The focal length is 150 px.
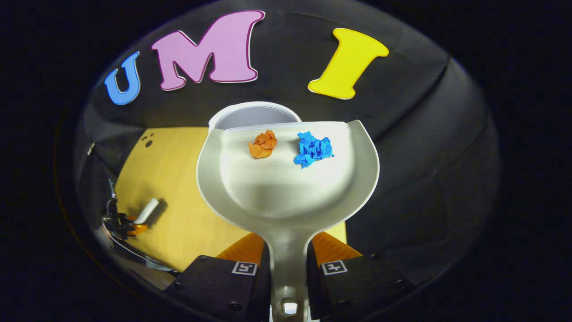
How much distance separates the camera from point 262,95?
1.344ft

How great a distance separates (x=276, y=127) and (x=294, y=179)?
0.291 ft

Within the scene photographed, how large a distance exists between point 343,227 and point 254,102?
550 millimetres

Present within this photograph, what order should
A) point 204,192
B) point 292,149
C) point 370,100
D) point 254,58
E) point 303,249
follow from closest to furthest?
point 303,249, point 204,192, point 292,149, point 254,58, point 370,100

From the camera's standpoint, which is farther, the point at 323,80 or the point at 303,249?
the point at 323,80

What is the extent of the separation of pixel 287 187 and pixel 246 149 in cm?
8.1

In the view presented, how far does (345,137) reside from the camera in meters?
0.185

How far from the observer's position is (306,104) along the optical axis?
0.442 metres

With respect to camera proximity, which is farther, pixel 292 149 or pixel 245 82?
pixel 245 82

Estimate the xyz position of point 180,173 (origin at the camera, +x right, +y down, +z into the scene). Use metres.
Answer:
(-0.353, 0.033, 0.376)

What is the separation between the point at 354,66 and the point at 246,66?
0.292m

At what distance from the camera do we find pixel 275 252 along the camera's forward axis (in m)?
0.090

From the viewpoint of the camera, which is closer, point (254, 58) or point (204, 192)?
point (204, 192)

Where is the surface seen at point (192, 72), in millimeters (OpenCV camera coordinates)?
(-285, -317, 269)

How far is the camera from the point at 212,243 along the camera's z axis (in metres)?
0.285

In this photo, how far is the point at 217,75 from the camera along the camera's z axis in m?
0.306

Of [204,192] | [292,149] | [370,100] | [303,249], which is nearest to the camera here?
[303,249]

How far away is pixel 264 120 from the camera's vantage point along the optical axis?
45.3 centimetres

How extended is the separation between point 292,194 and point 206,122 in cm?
55.8

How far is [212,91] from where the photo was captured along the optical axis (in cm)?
36.1

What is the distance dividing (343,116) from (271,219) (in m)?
0.489

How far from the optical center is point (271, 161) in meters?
0.181

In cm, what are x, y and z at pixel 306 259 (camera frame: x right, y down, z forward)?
(1.4, 7.5, 7.8)
